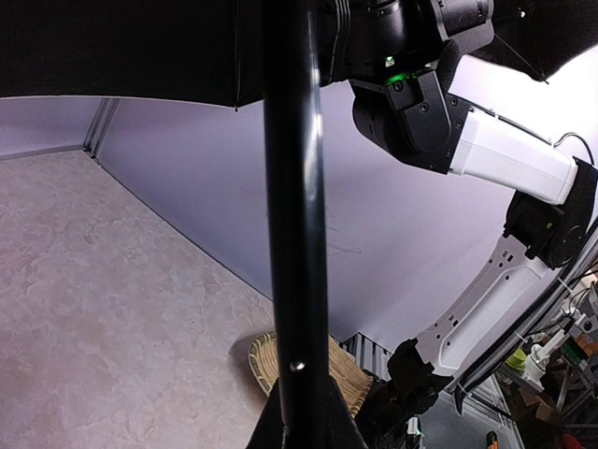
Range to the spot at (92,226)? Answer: Around 44 cm.
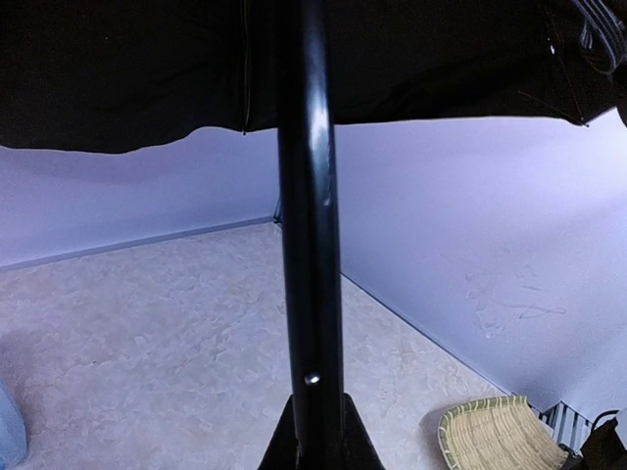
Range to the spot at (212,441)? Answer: Around 30 cm.
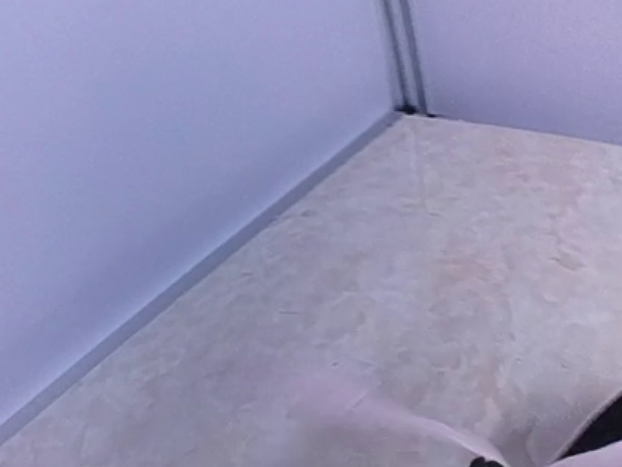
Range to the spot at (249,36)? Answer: Around 43 cm.
